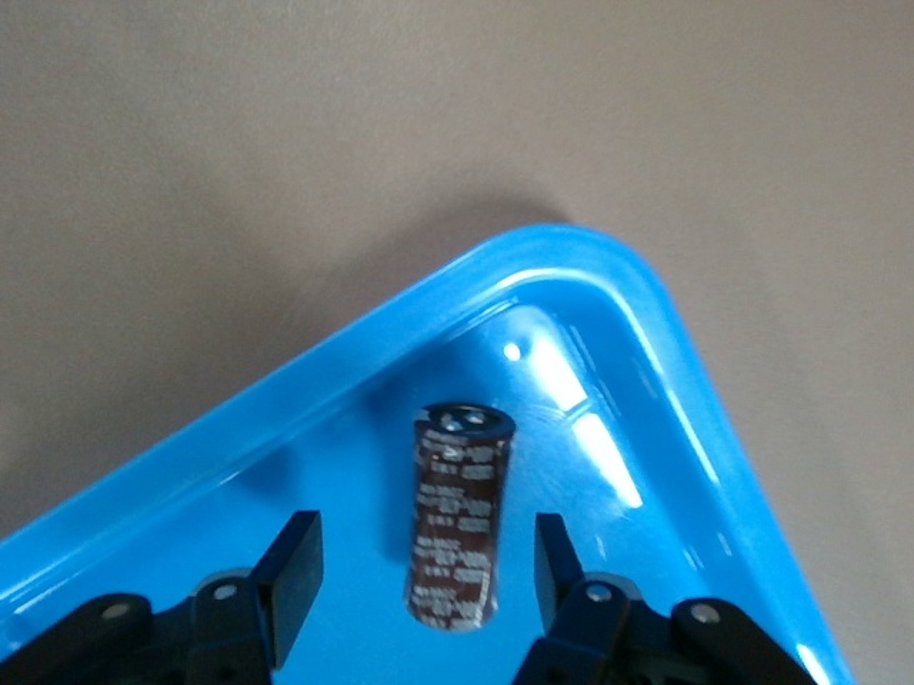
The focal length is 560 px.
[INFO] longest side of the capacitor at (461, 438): 2.6 inches
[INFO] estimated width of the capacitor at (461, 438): 0.9 inches
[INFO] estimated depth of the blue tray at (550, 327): 6.6 inches
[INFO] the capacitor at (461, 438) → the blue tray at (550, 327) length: 1.8 inches
